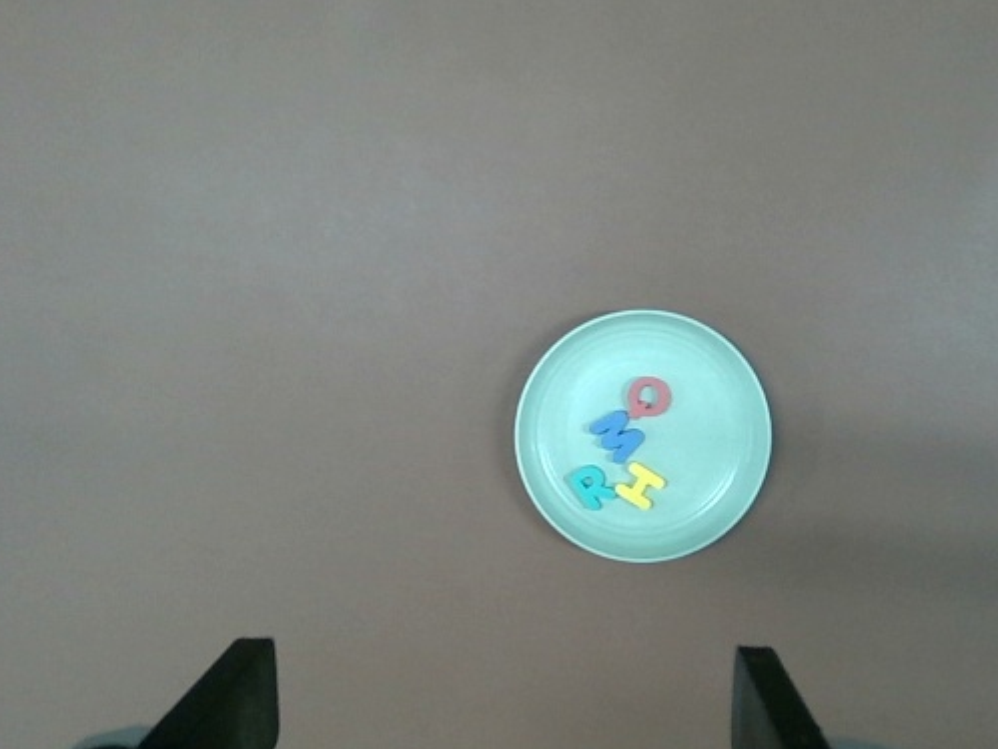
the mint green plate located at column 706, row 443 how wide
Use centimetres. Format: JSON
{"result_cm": 19.9}

